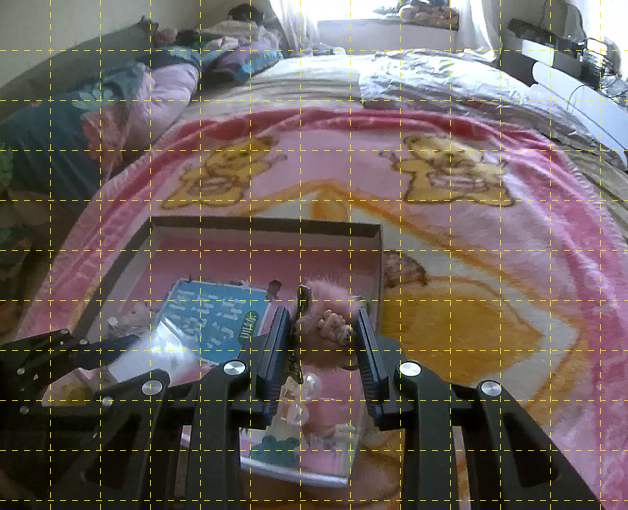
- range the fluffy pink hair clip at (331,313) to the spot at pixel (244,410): 6 cm
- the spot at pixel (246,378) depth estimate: 8 cm
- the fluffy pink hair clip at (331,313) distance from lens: 11 cm
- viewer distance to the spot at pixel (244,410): 7 cm
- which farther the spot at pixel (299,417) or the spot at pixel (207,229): the spot at pixel (207,229)
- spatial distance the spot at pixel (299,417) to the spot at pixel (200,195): 36 cm
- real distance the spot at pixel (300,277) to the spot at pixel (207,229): 13 cm
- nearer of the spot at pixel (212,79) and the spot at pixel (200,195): the spot at pixel (200,195)
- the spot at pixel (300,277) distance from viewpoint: 27 cm
